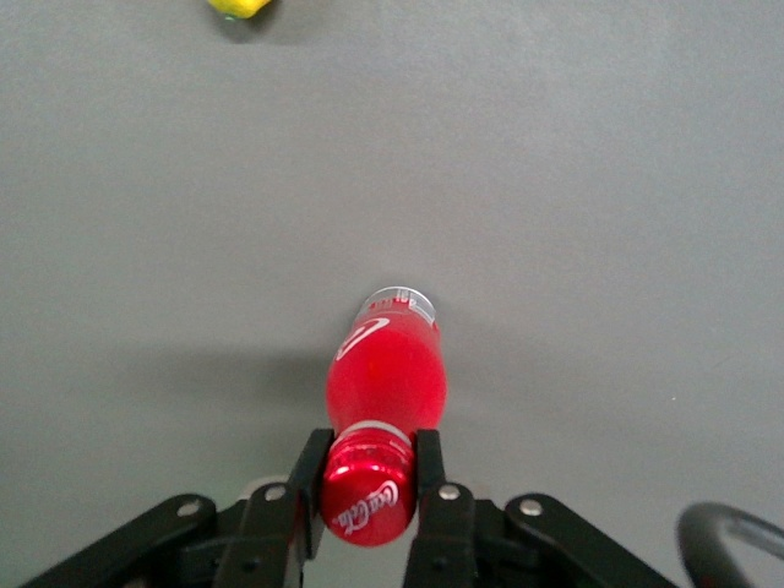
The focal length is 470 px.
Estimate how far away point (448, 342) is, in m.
0.323
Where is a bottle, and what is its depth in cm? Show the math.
Location: (387, 376)
Opposite edges: (328, 413), (438, 419)
Apparent size = √((438 − 328)² + (419 − 413)²) = 110 px
Actual size ≈ 4.1 cm
Distance from the camera = focal length × actual size / apparent size = 470 × 4.1 / 110 = 17.5 cm
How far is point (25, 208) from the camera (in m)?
0.298
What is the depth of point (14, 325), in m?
0.313
